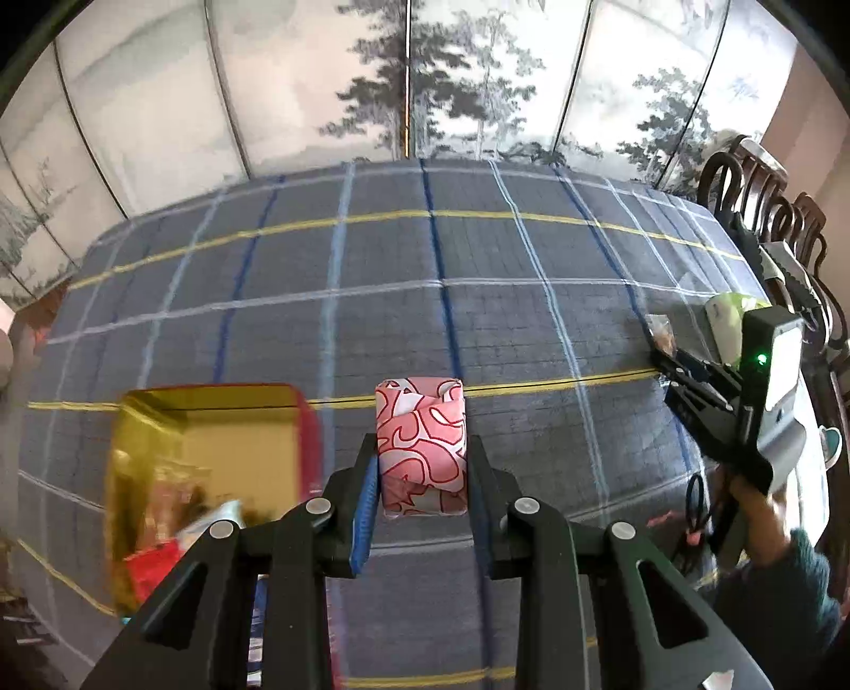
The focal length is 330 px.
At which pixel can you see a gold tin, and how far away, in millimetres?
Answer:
<213, 425>, 225 mm
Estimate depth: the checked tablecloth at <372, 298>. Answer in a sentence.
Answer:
It's roughly 289 mm from the lens.
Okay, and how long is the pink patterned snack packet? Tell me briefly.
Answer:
Best guess, 48 mm.
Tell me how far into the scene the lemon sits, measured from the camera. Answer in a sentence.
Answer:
I can't see the lemon here.
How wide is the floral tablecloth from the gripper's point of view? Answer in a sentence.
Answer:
I can't spot any floral tablecloth.
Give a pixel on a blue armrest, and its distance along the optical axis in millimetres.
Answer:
I can't find the blue armrest in this picture.
